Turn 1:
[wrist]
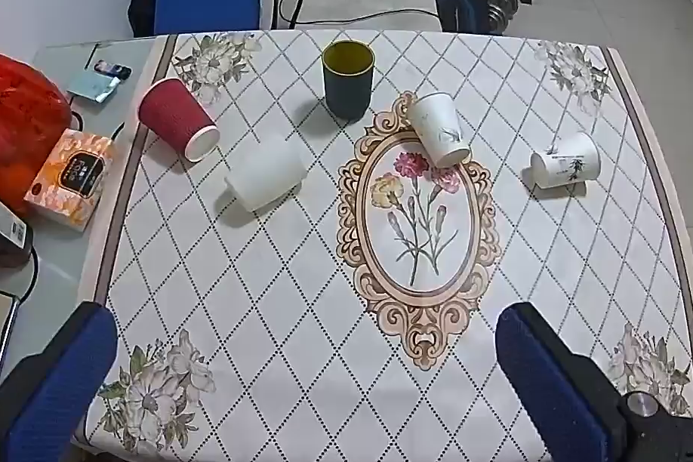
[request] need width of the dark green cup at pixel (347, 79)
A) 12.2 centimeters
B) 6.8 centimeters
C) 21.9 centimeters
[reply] B
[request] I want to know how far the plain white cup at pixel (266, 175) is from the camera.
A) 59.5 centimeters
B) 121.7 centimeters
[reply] A
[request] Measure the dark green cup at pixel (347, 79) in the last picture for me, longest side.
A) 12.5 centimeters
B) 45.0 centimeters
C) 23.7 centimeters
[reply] A
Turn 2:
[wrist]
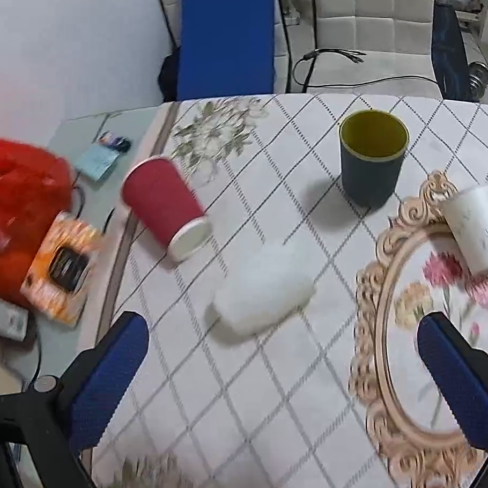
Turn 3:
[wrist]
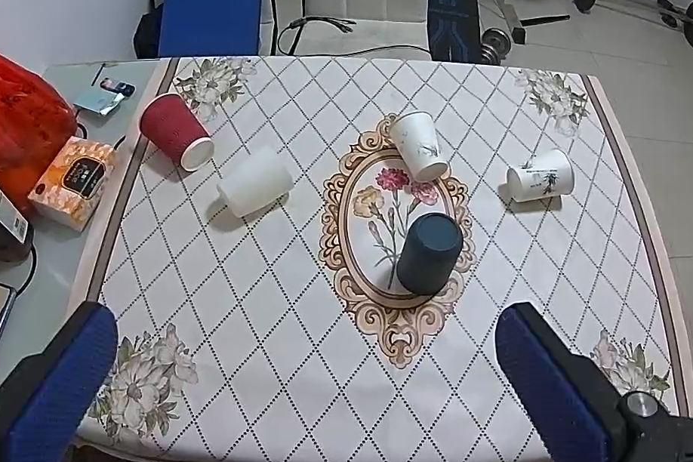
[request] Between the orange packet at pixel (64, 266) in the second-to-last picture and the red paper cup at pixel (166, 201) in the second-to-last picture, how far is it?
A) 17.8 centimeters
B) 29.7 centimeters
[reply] A
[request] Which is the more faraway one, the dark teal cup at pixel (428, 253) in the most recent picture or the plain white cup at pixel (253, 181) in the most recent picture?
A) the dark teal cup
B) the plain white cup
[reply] B
